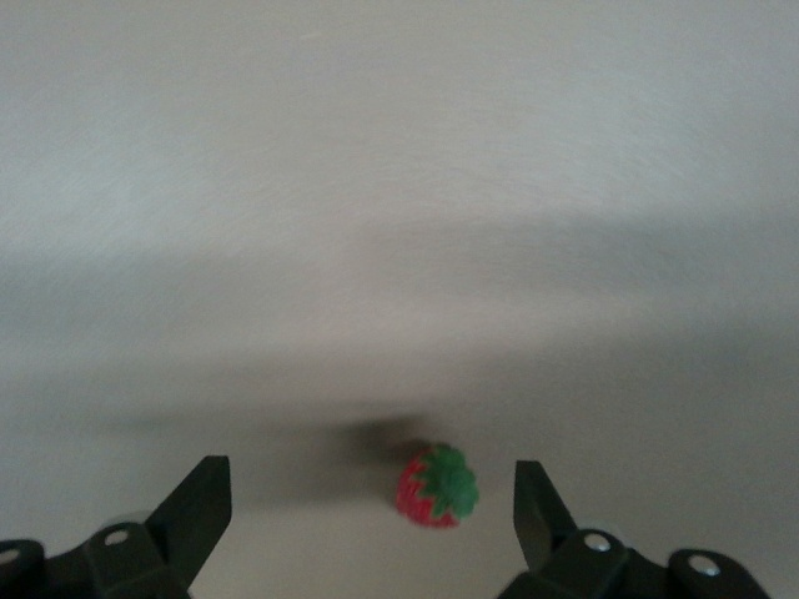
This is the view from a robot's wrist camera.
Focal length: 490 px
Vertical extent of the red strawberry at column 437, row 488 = 1 inch
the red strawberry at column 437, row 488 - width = 1 inch
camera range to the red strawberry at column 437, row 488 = 7 inches
